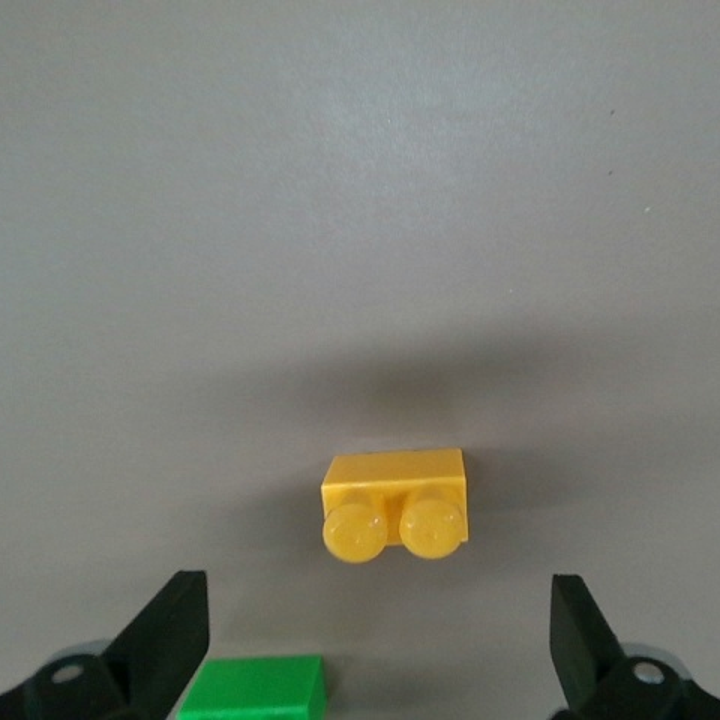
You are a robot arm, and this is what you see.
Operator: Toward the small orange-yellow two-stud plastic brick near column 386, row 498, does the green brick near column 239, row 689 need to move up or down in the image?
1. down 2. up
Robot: 2
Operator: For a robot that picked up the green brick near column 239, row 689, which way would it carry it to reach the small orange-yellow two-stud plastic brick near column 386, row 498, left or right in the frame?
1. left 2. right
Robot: 2
